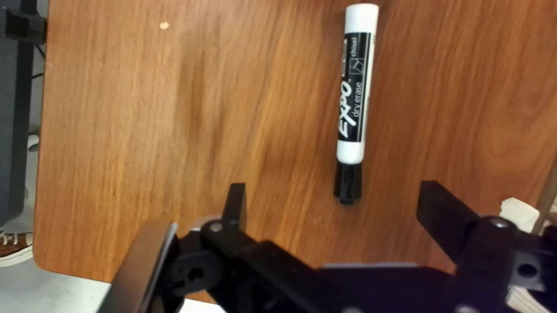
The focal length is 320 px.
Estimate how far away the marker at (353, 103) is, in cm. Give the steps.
True size ~ 1.8 cm
Opposite edges: (339, 102), (368, 105)
Apparent size = sqrt((368 - 339)**2 + (105 - 102)**2) = 29 px
Depth = focal length * true size / apparent size = 320 * 1.8 / 29 = 19.9 cm
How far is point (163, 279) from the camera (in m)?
0.089
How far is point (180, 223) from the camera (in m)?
0.221
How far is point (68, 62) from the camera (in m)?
0.203
